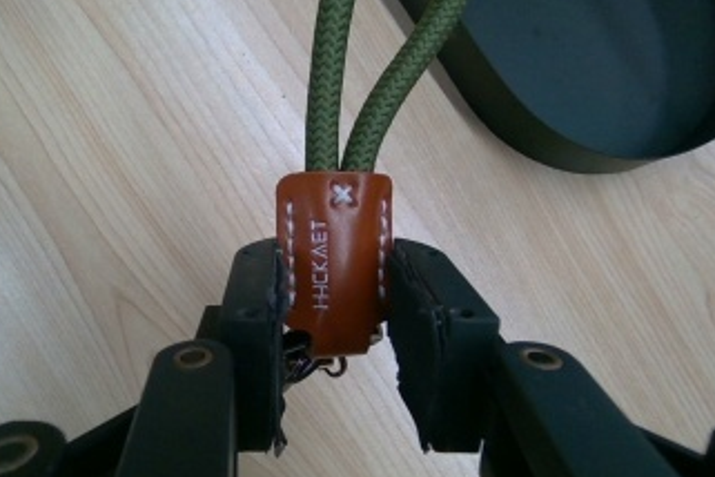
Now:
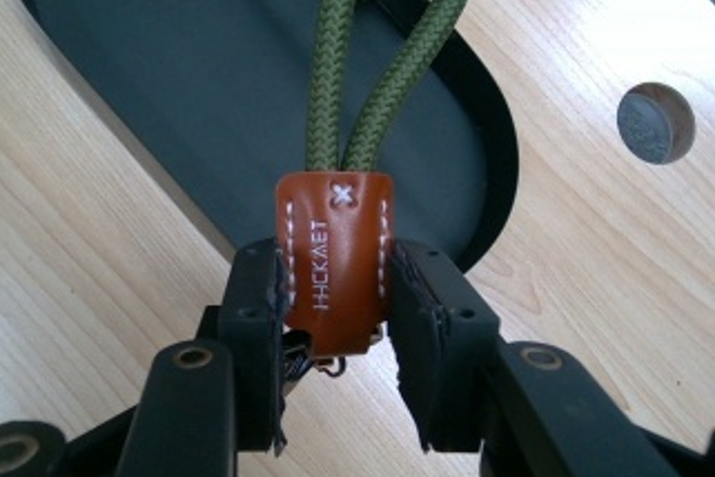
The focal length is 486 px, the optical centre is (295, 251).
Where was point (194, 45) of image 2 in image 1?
out of view
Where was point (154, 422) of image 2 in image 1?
on the gripper
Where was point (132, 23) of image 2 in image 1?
out of view
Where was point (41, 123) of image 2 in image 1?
out of view
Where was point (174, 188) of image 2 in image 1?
[401, 11]
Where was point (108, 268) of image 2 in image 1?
hidden
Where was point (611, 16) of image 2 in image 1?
out of view
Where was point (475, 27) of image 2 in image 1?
out of view
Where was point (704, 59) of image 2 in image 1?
out of view
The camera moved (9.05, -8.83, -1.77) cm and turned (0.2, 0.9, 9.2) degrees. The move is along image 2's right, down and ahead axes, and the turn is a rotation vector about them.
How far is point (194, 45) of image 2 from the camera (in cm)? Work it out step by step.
Match in image 1: out of view, so can't triangulate
Depth by eye ≈ 25.8 cm
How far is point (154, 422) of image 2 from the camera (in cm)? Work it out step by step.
Match in image 1: it moves with the camera, so can't triangulate
Depth by eye ≈ 5.8 cm
